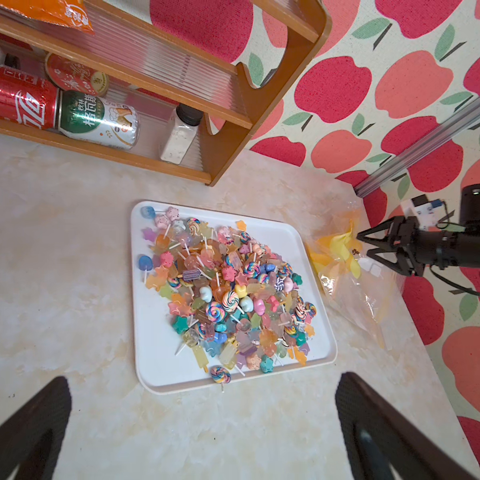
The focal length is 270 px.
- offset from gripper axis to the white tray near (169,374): 1.6 inches to the left, 8.8 inches down
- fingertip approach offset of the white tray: 6.9 inches
